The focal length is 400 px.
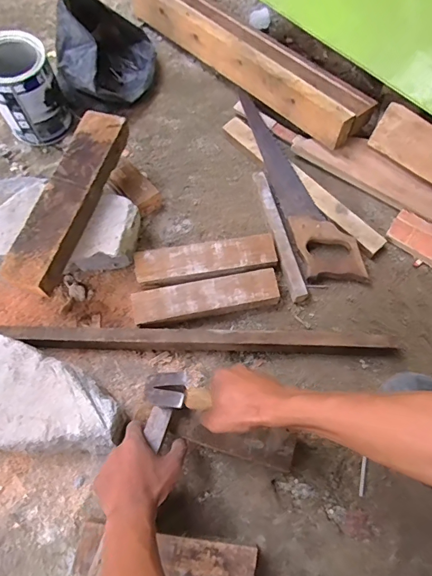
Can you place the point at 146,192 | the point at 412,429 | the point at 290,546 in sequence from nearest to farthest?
the point at 412,429, the point at 290,546, the point at 146,192

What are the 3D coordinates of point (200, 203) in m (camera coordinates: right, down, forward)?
(-0.025, -0.143, 0.730)

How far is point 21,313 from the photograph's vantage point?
65.0 cm

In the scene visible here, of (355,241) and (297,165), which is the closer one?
(355,241)

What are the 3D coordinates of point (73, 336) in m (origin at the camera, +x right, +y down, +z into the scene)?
(-0.203, 0.072, 0.590)

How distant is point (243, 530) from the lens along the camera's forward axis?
0.507m

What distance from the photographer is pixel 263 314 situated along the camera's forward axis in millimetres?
644

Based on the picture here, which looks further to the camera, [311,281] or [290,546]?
[311,281]

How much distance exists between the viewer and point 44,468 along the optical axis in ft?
1.806

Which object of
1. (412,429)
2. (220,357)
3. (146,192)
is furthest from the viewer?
(146,192)

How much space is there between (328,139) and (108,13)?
1.545 ft

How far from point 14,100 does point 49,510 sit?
2.061 ft

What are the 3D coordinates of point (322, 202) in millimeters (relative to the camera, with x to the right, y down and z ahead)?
(183, -142, 691)

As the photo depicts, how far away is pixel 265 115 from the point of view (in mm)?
790

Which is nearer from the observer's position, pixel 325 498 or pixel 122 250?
pixel 325 498

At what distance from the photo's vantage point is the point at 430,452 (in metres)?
0.280

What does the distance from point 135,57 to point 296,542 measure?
0.891 meters

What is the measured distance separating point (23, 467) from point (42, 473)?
0.028 metres

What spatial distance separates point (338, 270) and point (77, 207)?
1.313 ft

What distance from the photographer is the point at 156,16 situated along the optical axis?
85.6 cm

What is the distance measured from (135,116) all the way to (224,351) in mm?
489

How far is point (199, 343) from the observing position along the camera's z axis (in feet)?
1.949

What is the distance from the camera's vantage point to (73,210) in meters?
0.594
